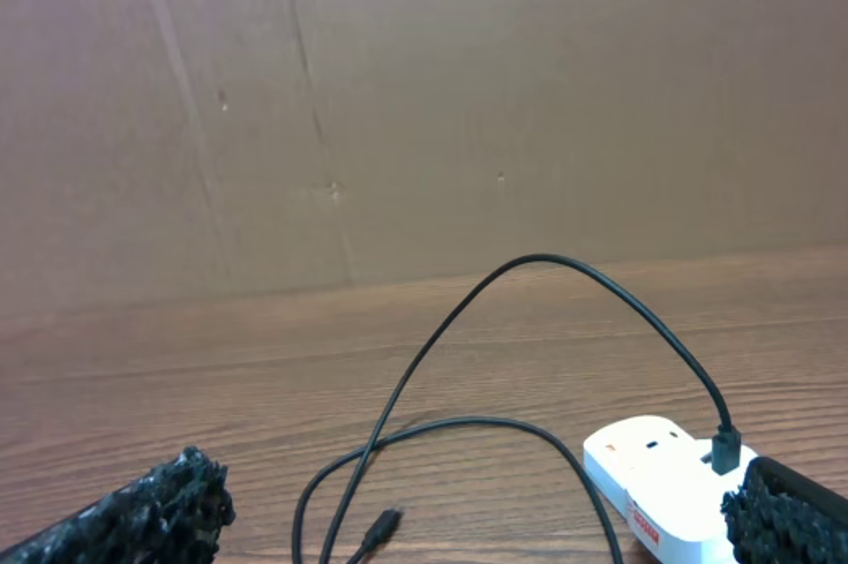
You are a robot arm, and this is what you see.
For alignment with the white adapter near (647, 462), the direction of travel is right.
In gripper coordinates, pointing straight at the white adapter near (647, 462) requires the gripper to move down.
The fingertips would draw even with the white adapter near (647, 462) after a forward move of 14.9 centimeters.
